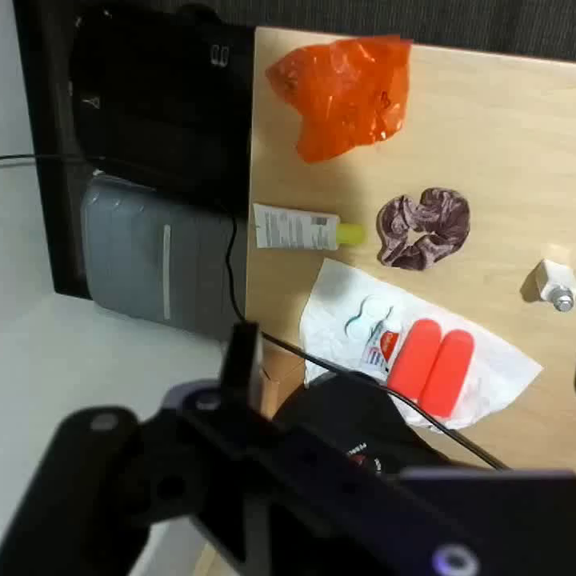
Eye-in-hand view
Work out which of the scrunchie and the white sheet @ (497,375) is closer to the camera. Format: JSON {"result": "scrunchie"}
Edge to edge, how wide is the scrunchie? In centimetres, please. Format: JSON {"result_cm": 9.7}
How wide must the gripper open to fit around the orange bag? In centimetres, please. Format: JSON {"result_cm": 11.9}
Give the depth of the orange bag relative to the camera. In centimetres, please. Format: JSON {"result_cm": 56.4}
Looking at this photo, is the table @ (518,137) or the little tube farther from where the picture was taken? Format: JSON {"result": "little tube"}
